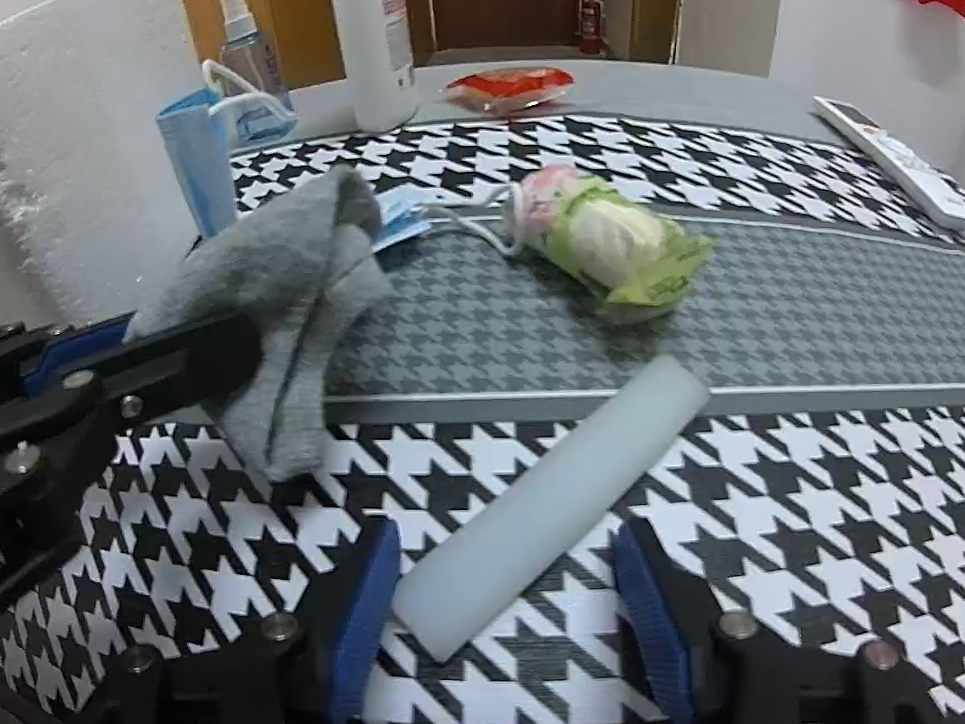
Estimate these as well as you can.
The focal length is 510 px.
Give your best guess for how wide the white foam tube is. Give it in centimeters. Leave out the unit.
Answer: 2
